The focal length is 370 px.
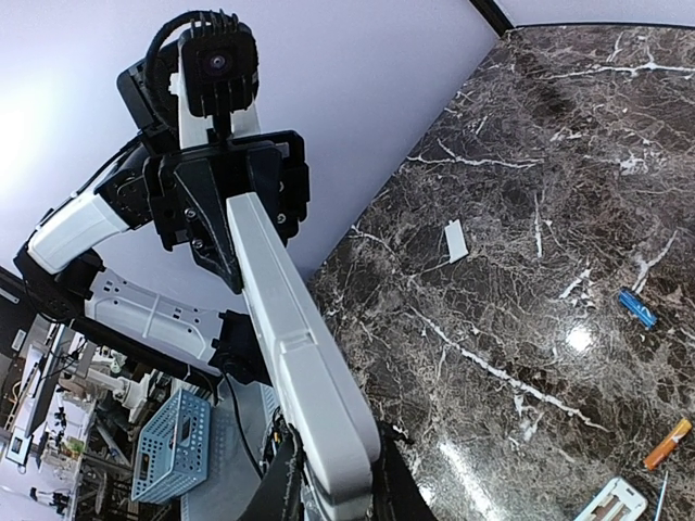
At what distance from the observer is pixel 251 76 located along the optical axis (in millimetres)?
171

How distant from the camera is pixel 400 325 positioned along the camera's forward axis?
0.458 meters

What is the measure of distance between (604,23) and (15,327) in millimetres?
1307

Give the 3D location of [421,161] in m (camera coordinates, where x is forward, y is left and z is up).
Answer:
(0.602, -0.143, 0.169)

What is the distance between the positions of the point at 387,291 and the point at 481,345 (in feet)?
0.602

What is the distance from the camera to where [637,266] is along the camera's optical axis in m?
0.249

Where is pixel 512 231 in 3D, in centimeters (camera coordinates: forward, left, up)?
(38.6, -19.6, 3.3)

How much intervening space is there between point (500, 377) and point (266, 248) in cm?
27.8

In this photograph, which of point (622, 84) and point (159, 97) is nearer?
point (159, 97)

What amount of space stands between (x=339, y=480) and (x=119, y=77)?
11.71 inches

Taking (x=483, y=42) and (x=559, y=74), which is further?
(x=483, y=42)

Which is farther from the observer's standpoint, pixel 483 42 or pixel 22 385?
pixel 22 385

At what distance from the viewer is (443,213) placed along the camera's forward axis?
49.5 cm

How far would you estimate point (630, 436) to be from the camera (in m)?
0.194

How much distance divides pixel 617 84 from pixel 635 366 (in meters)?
0.342

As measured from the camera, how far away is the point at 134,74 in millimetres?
226

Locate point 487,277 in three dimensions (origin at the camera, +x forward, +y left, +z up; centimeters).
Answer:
(38.5, -16.4, -1.7)

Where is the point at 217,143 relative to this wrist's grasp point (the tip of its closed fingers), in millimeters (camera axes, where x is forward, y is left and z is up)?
(110, 70, 121)

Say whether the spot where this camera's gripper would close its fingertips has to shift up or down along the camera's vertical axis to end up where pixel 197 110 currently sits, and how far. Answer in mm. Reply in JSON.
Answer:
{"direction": "up", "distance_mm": 130}

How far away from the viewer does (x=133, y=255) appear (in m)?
0.632

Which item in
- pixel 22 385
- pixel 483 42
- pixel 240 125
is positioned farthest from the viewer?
pixel 22 385

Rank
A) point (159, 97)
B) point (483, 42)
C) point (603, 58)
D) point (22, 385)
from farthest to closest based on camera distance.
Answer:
point (22, 385) > point (483, 42) > point (603, 58) > point (159, 97)

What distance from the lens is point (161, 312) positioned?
457mm

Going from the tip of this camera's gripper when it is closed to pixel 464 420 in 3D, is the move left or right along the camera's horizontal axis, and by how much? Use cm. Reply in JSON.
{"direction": "right", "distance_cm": 12.1}

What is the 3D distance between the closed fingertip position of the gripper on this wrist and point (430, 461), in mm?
285

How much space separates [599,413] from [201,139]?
34.5 centimetres

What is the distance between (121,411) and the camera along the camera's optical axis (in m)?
2.822
